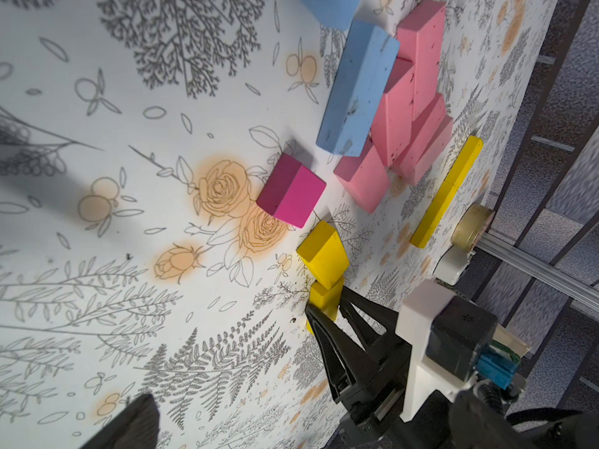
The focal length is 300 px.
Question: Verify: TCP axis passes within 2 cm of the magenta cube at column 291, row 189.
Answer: no

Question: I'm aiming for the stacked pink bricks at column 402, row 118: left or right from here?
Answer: right

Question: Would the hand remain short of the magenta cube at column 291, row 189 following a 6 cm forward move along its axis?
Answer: yes

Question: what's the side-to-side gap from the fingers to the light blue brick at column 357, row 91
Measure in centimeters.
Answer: 2.9 cm right

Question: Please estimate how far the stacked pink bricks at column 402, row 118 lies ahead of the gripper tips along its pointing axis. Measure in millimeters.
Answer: 154 mm

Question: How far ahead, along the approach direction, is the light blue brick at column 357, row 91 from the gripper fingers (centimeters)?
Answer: 10.7 cm

